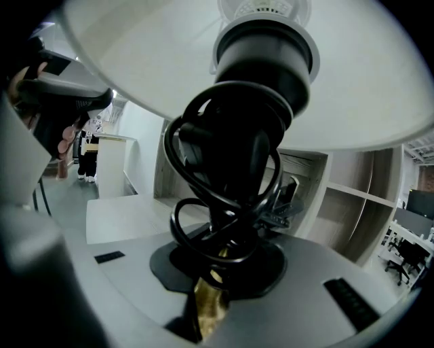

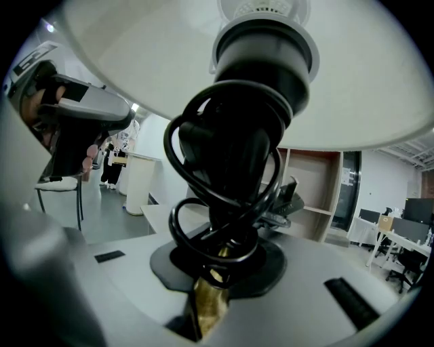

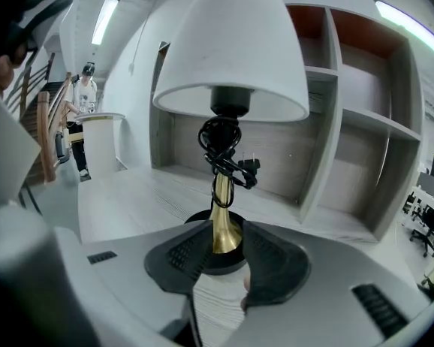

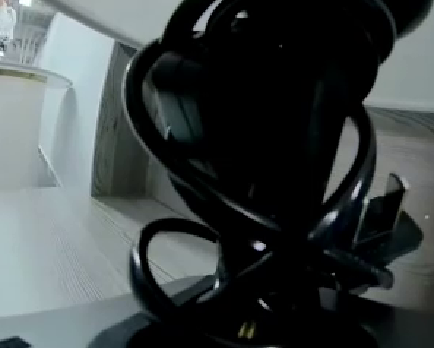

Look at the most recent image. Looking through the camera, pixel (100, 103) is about 403 millimeters away.
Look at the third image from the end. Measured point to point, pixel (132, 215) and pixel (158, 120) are 1990 millimeters apart.
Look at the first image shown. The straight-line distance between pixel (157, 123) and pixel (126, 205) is 772 millimeters.
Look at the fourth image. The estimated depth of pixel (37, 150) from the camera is 862 millimeters.
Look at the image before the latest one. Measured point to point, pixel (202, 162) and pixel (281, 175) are 310 millimeters apart.
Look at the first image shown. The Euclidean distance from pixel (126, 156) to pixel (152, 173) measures 1170 millimeters.
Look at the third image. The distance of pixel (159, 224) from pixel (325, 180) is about 339 millimeters.
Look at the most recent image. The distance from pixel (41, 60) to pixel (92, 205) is 3637 millimeters.
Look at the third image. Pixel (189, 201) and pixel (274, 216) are 216 millimeters apart.
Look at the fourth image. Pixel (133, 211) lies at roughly 411 millimeters from the camera.
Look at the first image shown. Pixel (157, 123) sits 802 millimeters from the camera.
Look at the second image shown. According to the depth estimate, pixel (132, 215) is 971 millimeters from the camera.
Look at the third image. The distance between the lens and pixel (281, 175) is 320 millimeters.
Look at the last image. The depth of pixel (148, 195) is 508 millimeters.
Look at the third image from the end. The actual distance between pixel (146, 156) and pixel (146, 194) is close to 471 millimeters.
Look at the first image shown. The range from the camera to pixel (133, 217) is 292 millimeters.
